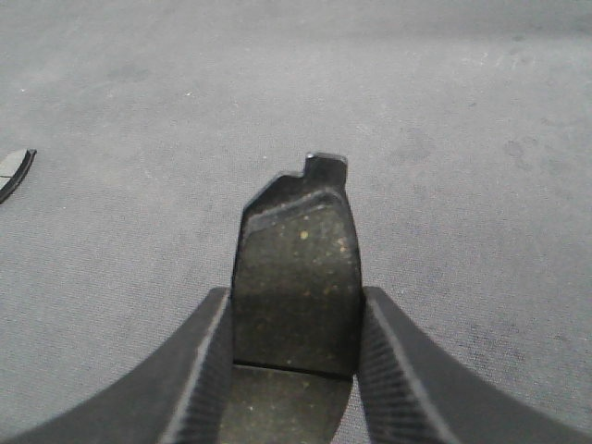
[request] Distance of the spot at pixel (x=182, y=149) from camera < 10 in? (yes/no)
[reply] no
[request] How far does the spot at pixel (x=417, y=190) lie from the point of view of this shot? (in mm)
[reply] 468 mm
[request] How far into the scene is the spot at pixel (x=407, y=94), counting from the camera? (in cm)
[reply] 56.7 cm
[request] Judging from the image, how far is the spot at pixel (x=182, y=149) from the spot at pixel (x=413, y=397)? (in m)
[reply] 0.523 m
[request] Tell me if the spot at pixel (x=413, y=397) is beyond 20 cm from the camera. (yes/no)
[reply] no
